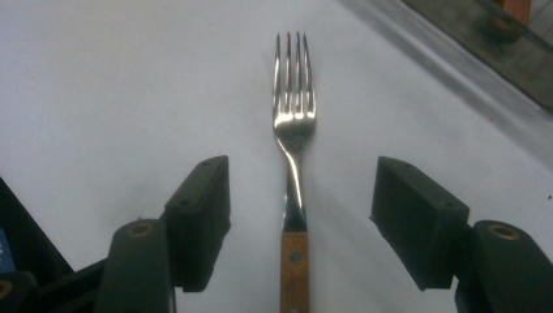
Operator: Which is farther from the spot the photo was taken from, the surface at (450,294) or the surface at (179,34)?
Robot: the surface at (179,34)
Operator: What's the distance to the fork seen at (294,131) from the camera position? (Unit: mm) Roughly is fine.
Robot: approx. 160 mm
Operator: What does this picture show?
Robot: It shows a fork lying on a pale surface between the two dark jaws of a gripper.
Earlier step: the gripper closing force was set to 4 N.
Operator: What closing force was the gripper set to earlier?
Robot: The gripper closing force was set to 4 N.
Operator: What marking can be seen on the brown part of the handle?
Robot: There is a small round, rivet-like spot on it.
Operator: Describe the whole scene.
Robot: A metal fork with a brown handle lies on a plain, pale surface, with its tines pointing toward the top of the photo. The dark jaws of a gripper come in from the lower left and lower right, on either side of the fork. A grey edge crosses the top right corner, with a darker area beyond it.
